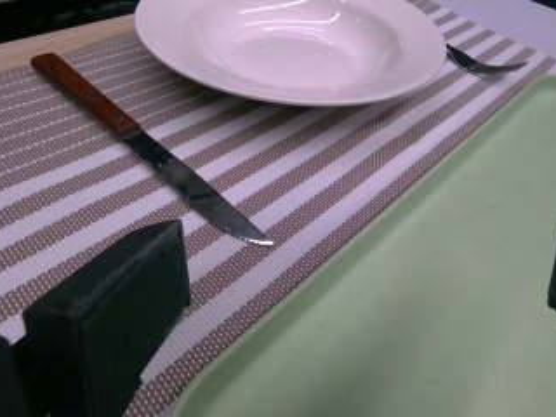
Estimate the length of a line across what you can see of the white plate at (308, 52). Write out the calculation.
True span ~ 18.4 cm
Edges: (152, 52), (443, 52)
Span in the image = 443 - 152 = 291 px
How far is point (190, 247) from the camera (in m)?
0.17
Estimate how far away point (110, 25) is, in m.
0.33
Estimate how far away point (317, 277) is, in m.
0.16
